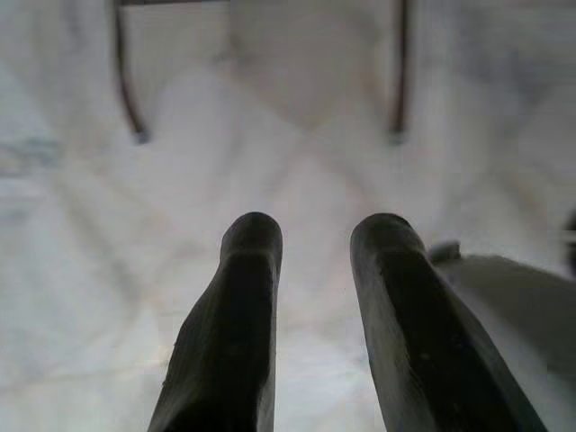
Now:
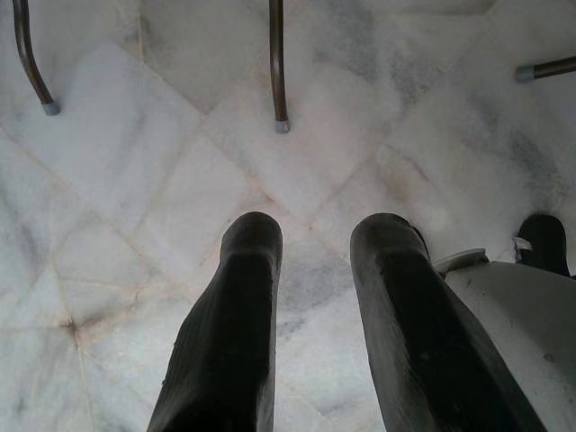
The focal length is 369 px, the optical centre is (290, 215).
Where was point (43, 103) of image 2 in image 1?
[134, 132]
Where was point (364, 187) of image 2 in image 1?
[490, 196]
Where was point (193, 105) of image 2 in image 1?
[295, 122]
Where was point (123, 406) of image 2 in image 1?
out of view
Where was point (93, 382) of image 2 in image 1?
hidden
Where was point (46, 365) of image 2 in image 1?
[148, 407]
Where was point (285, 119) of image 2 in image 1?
[401, 131]
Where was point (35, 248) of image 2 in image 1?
[130, 284]
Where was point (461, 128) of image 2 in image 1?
out of view
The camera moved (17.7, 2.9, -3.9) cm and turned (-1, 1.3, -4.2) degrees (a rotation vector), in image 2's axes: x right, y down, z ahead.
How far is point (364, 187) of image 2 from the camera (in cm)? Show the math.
Same point in image 1: (490, 196)
Lens distortion: small
Without the rotation = (490, 196) rotated by (1, -1.3, 4.2) degrees = (481, 204)
Disparity in x = 481 − 364 = 117 px
Pixels from centre = 481 − 290 = 191 px
Depth = (focal length × move right − pixels from centre × move ahead) ÷ disparity = (369 × 17.7 − 191 × (-3.9)) ÷ 117 = (6531.3 − (-744.9)) ÷ 117 = 7276.2 ÷ 117 = 62.2 cm
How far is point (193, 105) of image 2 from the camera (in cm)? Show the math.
Same point in image 1: (295, 122)
Lens distortion: small
Without the rotation = (295, 122) rotated by (1, -1.3, 4.2) degrees = (294, 115)
Disparity in x = 294 − 193 = 101 px
Pixels from centre = 294 − 290 = 4 px
Depth = (focal length × move right − pixels from centre × move ahead) ÷ disparity = (369 × 17.7 − 4 × (-3.9)) ÷ 101 = (6531.3 − (-15.6)) ÷ 101 = 6546.9 ÷ 101 = 64.8 cm
